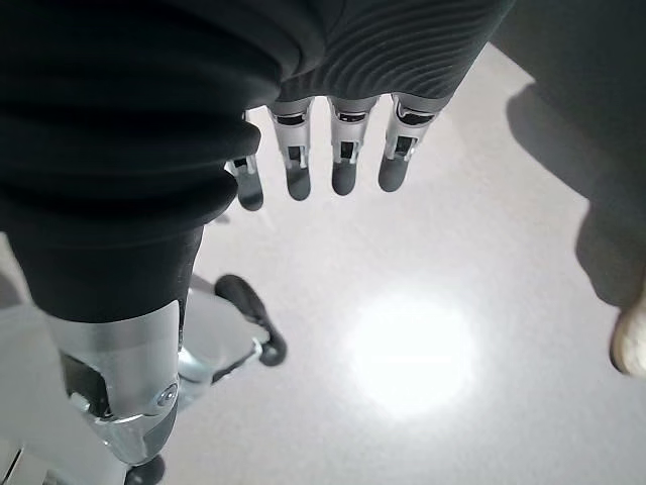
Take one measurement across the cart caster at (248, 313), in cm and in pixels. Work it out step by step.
Real span ≈ 20.2 cm
Endpoints: (224, 276), (281, 362)
Span in the image = √((281 − 224)² + (362 − 276)²) = 103 px
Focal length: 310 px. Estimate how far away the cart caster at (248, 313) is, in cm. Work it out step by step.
Distance = focal length × real span ÷ span in the image = 310 × 20.2 ÷ 103 = 60.8 cm
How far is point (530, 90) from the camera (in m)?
0.707
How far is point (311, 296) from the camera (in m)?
0.626
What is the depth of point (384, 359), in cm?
60.9
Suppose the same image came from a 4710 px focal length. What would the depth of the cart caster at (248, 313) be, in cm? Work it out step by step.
Distance = focal length × real span ÷ span in the image = 4710 × 20.2 ÷ 103 = 923.7 cm
